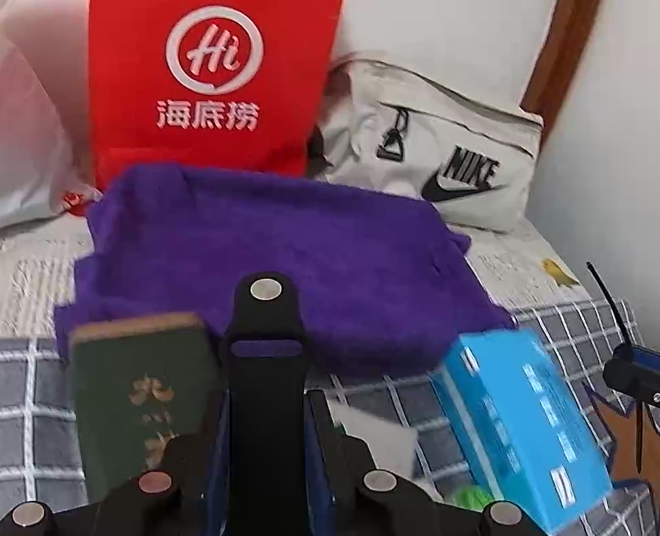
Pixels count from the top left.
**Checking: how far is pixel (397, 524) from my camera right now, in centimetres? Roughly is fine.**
6 centimetres

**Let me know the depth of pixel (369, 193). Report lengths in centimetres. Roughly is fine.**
45 centimetres

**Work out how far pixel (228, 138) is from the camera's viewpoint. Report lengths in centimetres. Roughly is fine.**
39 centimetres

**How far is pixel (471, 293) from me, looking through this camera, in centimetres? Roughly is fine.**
38 centimetres

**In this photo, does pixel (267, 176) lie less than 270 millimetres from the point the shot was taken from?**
No

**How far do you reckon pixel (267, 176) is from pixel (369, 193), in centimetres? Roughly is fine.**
11 centimetres

